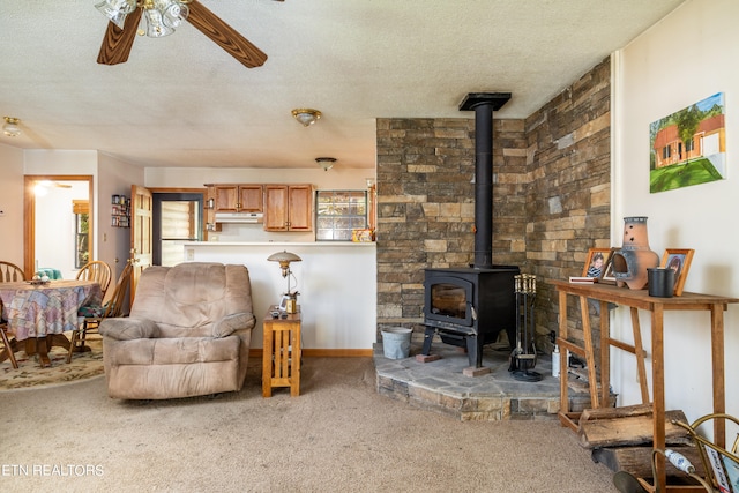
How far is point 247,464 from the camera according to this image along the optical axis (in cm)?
217

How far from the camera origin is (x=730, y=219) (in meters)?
1.86

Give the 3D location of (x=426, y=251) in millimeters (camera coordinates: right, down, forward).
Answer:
(563, 45, 4047)

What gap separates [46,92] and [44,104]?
371mm

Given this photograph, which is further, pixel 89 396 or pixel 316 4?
pixel 89 396

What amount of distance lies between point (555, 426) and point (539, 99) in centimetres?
258

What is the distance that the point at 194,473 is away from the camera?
2.08 metres

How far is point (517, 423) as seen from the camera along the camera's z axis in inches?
106

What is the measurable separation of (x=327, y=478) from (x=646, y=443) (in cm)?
160

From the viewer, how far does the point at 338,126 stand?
4395 millimetres

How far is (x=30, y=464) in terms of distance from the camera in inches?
85.9

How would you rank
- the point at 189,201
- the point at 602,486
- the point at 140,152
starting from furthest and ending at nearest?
the point at 189,201, the point at 140,152, the point at 602,486

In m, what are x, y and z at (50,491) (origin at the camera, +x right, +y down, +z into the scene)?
(-1.51, 1.16, 1.95)

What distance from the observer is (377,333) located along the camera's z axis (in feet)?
13.4

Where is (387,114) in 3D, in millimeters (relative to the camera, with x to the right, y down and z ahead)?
(172, -1268, 3959)

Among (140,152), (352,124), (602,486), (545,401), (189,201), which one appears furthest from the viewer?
(189,201)

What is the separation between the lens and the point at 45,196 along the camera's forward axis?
7.32m

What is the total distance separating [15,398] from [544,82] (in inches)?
184

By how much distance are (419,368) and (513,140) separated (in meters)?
2.37

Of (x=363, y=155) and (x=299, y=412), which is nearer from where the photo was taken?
(x=299, y=412)

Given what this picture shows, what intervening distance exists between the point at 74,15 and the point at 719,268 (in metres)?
3.50

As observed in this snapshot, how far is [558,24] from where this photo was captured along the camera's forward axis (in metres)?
2.33

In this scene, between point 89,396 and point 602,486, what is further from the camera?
point 89,396
